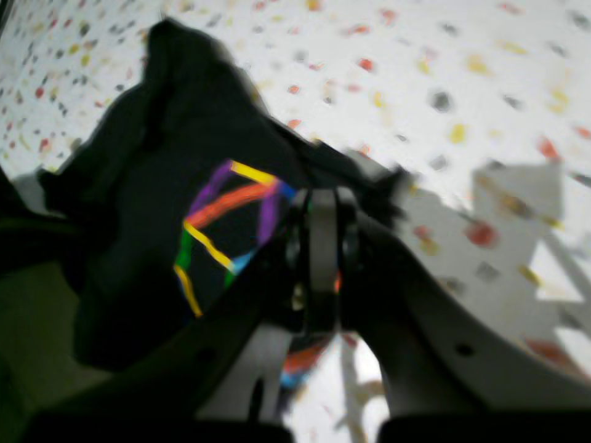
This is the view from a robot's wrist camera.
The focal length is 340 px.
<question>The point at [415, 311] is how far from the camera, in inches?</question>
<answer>2.5</answer>
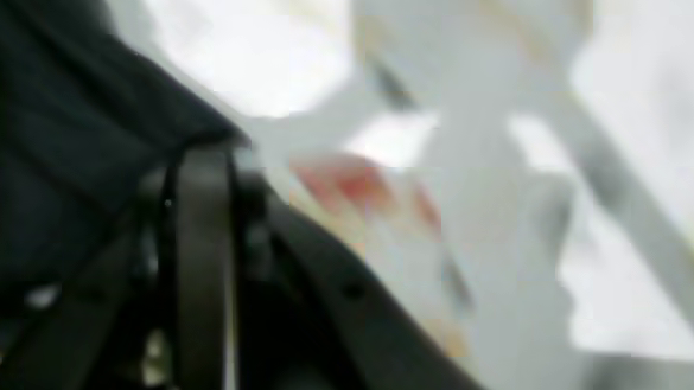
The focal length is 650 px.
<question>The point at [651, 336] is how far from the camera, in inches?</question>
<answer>4.8</answer>
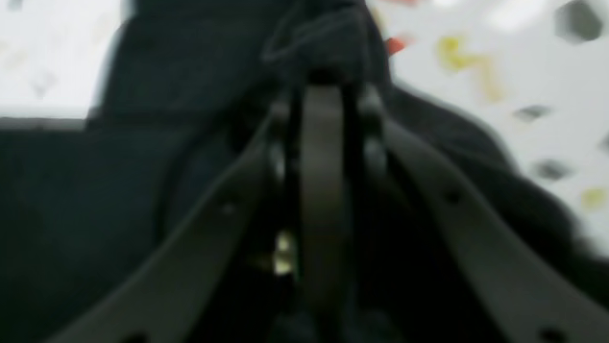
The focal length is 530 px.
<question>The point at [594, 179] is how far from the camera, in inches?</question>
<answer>6.6</answer>
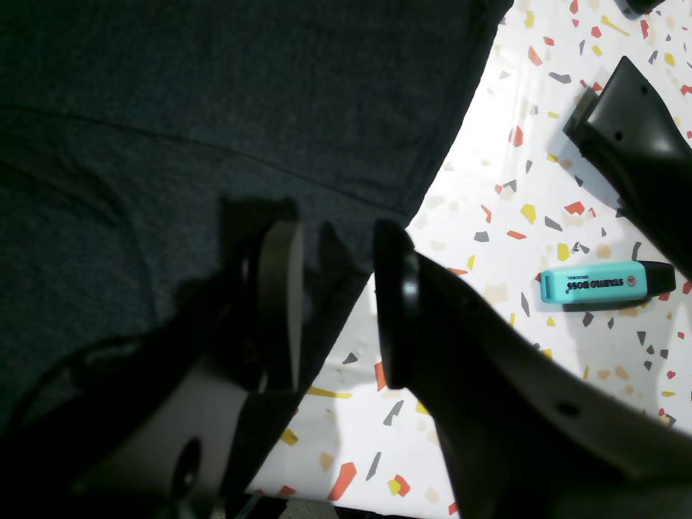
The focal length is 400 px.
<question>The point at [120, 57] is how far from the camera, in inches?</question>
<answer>7.2</answer>
